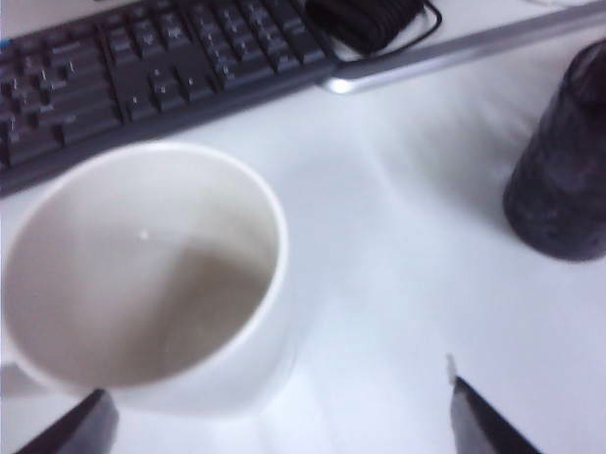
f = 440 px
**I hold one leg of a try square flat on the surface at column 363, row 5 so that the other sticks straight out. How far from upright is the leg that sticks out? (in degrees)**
roughly 16 degrees

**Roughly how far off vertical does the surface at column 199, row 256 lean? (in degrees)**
roughly 5 degrees

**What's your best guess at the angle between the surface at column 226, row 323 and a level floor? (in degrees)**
roughly 16 degrees

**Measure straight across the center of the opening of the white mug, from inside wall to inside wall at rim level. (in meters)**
roughly 0.08 m

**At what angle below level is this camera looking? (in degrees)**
roughly 61 degrees

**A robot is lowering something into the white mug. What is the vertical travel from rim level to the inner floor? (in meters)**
roughly 0.11 m

